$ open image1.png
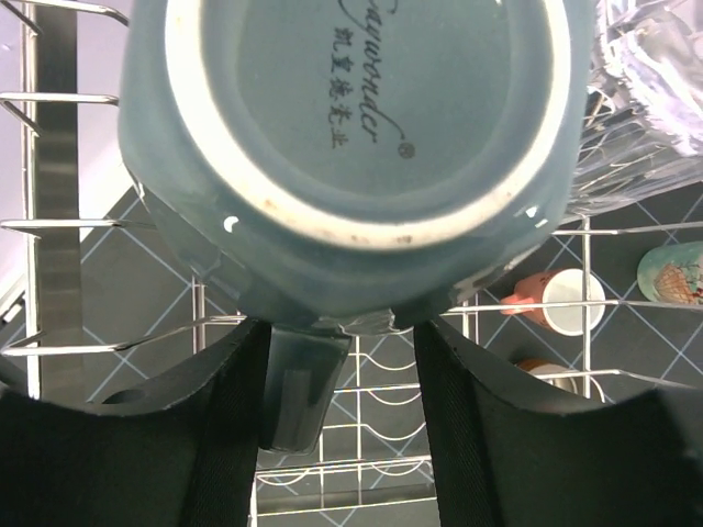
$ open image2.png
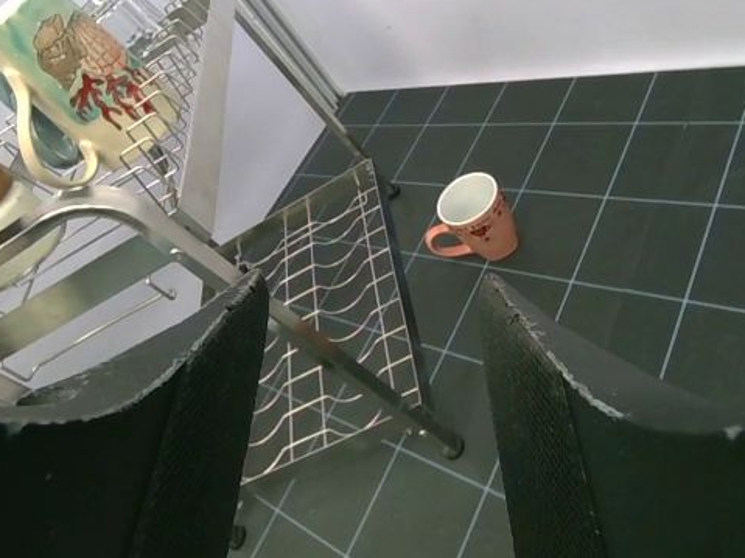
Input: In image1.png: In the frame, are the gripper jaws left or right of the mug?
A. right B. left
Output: B
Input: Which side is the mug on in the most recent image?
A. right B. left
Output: B
